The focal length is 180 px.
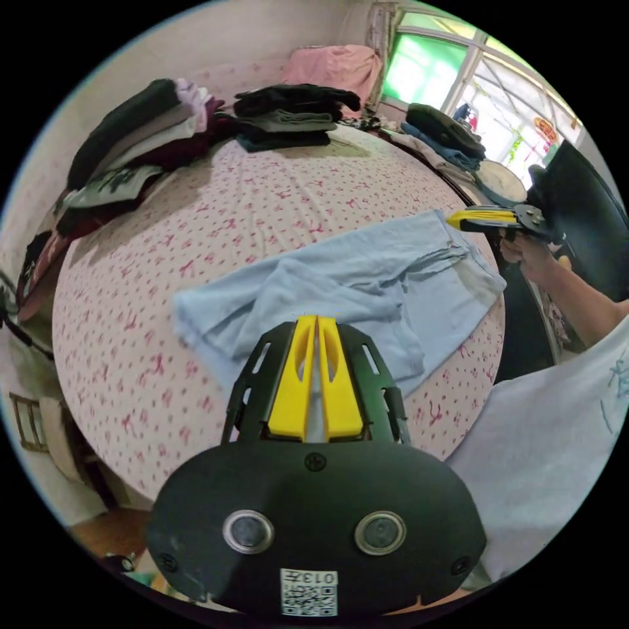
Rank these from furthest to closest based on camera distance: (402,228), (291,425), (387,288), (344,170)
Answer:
(344,170)
(402,228)
(387,288)
(291,425)

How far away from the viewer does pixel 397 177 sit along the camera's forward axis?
0.37m

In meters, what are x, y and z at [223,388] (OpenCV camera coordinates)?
(-0.095, 0.070, 0.166)

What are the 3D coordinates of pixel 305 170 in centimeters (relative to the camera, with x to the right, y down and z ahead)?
(-2.3, -32.4, 32.2)

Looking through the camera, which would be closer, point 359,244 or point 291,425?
point 291,425

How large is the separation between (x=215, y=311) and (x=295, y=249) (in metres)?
0.13

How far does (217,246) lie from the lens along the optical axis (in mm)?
224

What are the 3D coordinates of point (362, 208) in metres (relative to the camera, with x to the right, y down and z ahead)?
(0.083, -0.201, 0.293)

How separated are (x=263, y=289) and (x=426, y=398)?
23.4 centimetres

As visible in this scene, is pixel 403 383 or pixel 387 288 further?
pixel 387 288

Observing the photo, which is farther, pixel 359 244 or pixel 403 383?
pixel 359 244

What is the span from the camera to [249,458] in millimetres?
45

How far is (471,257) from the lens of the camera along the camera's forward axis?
296 mm

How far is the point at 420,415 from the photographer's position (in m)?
0.18

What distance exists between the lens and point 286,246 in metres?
0.24

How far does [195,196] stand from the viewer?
0.849 ft

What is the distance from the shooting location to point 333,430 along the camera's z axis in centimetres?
6.1

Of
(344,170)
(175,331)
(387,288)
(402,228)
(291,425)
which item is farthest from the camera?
(344,170)

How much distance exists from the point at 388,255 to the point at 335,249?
0.08 metres

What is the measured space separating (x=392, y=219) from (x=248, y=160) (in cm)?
35.7

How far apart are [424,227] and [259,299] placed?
0.33 meters

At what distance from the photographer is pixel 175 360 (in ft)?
0.55

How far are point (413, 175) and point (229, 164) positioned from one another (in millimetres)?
506
